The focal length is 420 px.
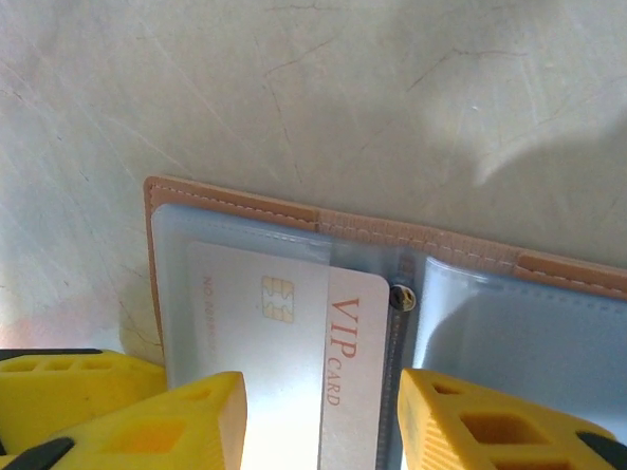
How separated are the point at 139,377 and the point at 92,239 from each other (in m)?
0.05

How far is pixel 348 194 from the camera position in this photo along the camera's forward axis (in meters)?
0.10

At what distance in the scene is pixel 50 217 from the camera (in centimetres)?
15.8

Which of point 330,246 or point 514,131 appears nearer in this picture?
point 514,131

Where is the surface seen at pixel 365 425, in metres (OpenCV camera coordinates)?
(0.014, 0.051, 0.110)

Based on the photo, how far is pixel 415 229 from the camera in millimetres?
92

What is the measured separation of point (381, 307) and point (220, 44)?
75mm

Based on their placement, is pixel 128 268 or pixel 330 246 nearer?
pixel 330 246

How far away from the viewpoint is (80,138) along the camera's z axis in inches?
5.36

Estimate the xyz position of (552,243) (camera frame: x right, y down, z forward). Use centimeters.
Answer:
(4.6, 0.2, 8.0)

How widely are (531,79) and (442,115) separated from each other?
0.02 meters

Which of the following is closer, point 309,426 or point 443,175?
point 443,175

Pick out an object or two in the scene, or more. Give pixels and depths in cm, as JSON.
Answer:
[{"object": "open card holder", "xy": [531, 332], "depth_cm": 8.5}, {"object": "pale credit card", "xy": [289, 342], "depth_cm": 11.4}]

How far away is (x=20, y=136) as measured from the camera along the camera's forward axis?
15.2 centimetres

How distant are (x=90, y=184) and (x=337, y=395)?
0.11 m

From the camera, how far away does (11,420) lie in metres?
0.13

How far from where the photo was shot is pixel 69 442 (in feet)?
0.21

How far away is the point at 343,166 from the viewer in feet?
0.31
